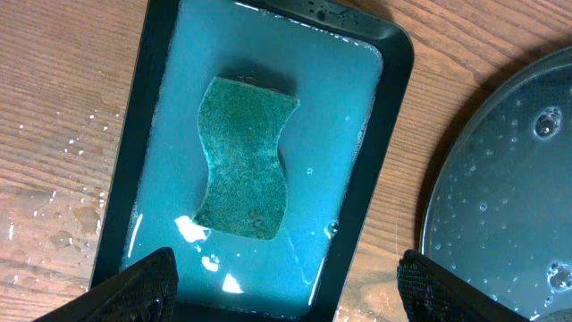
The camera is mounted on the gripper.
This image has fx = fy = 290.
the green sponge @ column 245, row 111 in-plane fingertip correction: Left 3 cm, up 1 cm
